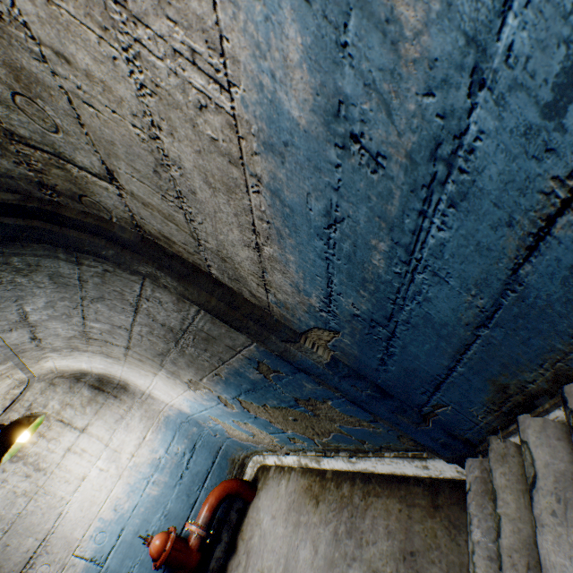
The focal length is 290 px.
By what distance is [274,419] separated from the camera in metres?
2.60

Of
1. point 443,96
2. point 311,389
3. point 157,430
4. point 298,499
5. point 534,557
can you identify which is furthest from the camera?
point 157,430

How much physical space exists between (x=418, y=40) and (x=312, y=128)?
26 centimetres

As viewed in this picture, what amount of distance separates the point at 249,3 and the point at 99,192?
85 cm

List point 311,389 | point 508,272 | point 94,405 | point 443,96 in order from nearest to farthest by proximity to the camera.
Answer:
1. point 443,96
2. point 508,272
3. point 311,389
4. point 94,405

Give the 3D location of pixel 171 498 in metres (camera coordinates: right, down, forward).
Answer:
(-1.44, 2.64, 3.58)

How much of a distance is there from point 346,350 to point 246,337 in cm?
53

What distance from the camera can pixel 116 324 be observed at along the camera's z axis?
2.09 meters

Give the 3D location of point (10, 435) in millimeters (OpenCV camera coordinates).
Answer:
(-2386, 1288, 2475)

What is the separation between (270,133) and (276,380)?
5.11ft

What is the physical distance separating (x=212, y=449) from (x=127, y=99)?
4.32 m

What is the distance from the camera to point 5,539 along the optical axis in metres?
2.81

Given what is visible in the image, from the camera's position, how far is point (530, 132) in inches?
22.3

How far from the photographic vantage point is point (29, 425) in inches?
100

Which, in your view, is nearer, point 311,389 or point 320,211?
point 320,211

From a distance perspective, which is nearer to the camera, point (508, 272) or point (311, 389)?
point (508, 272)

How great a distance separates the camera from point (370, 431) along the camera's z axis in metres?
2.00

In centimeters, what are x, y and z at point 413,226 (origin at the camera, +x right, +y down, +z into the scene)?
(35, -17, 80)

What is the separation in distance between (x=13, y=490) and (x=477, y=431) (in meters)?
4.28

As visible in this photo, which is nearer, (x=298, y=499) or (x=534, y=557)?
(x=534, y=557)

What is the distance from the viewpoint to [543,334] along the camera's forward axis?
0.91 meters

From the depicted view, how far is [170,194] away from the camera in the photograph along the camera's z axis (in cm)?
102

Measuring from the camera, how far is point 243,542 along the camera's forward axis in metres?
3.39
